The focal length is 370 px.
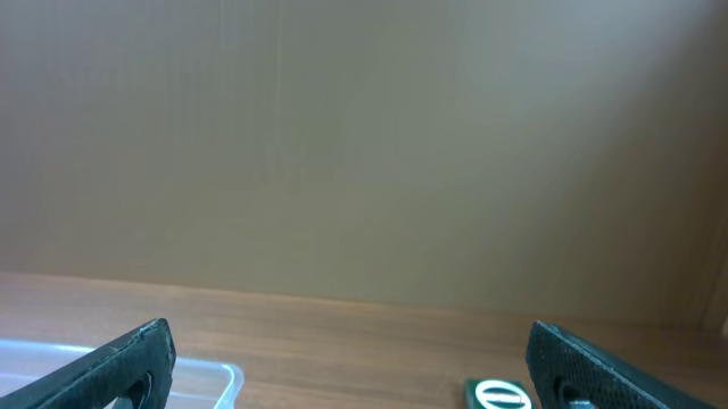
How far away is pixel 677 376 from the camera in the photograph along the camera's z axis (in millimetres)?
479

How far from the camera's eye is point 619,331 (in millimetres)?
579

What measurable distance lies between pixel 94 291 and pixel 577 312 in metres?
0.824

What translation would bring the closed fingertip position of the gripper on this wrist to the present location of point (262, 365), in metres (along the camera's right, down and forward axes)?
(-0.124, 0.170, 0.369)

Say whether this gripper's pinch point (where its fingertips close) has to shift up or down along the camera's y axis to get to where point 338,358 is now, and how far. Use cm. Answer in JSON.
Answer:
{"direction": "down", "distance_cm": 16.9}

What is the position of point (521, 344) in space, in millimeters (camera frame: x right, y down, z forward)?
(233, 206, 532)

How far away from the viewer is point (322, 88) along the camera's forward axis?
0.567 meters

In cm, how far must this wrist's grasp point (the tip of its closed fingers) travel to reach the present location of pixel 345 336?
46.8

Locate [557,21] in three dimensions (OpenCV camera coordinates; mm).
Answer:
(276, -255, 512)

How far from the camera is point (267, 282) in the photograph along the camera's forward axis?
2.147 ft

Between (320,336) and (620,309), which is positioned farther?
(620,309)

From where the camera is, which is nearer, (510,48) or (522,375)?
(522,375)

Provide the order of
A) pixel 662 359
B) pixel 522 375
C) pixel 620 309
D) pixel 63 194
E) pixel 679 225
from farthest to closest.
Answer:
pixel 63 194
pixel 620 309
pixel 679 225
pixel 662 359
pixel 522 375

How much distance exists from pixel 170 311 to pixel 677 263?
0.804m

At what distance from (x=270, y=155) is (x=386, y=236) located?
0.233 metres

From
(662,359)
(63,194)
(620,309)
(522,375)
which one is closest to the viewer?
(522,375)

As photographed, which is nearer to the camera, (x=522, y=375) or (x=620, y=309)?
(x=522, y=375)

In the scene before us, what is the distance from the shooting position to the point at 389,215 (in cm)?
60.5

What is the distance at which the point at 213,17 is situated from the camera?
1.822 feet

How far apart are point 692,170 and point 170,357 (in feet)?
2.335

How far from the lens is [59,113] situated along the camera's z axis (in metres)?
0.617

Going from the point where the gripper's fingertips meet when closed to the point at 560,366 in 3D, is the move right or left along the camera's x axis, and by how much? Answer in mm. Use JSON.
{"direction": "right", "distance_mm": 45}

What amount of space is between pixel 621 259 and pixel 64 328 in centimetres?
84.6

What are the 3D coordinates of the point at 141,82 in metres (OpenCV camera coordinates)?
(-0.354, -0.195, 0.591)

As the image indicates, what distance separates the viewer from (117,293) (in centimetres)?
62.8

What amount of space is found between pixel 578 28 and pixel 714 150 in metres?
0.272

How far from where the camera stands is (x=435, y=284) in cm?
62.5
